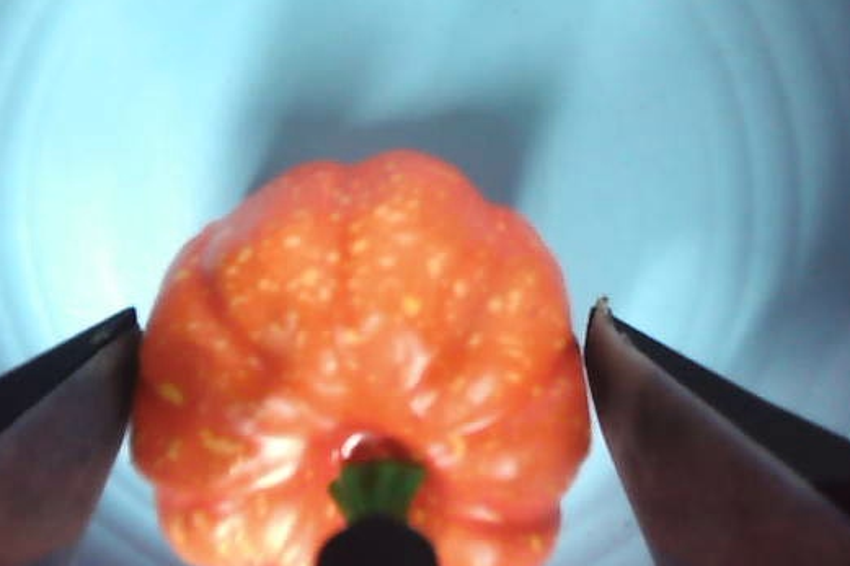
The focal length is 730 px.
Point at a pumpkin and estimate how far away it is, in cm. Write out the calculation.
Pixel: (361, 349)
Edges: (142, 364), (579, 364)
Span in pixels = 579 - 142 = 437 px
Physical span ≈ 7.0 cm
Distance from the camera = focal length · physical span / span in pixels = 730 · 7.0 / 437 = 11.7 cm
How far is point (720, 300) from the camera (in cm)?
16.1
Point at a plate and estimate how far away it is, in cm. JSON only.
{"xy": [75, 41], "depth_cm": 15.3}
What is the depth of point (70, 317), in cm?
16.7
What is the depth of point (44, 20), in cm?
15.0
